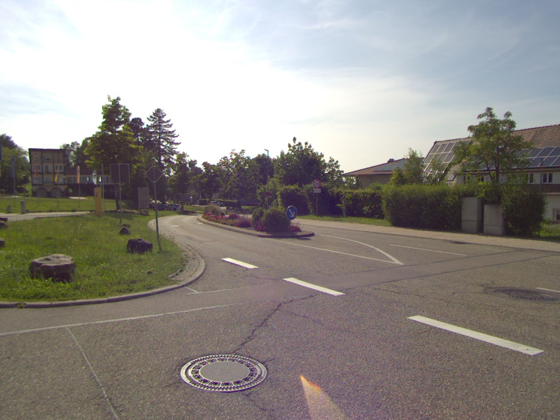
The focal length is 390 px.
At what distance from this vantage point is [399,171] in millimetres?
33093

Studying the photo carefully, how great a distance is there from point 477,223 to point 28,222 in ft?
63.9

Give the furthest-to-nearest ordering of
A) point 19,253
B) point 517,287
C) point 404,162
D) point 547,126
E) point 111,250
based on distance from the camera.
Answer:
point 547,126 → point 404,162 → point 111,250 → point 19,253 → point 517,287

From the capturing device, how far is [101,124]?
34.2 metres

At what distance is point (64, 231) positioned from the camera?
39.9 ft

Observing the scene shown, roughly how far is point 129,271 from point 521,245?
12.8 metres

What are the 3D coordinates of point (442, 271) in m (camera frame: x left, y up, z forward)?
(-3.47, -1.27, 8.76)

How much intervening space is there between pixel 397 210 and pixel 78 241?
53.7ft

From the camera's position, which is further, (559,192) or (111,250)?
(559,192)

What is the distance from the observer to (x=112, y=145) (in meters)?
34.5

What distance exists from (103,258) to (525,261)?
33.0ft

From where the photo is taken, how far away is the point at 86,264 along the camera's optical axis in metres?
7.46

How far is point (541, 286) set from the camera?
746cm

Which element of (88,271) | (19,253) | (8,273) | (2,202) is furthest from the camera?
(2,202)

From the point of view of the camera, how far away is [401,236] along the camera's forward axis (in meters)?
16.2

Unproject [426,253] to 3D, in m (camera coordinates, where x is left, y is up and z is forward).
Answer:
(-4.18, -1.18, 11.67)

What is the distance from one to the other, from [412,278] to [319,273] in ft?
5.92

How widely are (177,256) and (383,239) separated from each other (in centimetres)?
862

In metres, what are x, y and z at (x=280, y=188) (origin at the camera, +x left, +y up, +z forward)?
(0.02, 2.11, 40.09)

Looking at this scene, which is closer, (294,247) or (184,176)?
(294,247)

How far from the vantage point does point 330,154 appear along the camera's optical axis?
152ft

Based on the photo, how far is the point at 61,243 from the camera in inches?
395

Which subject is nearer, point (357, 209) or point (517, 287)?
point (517, 287)
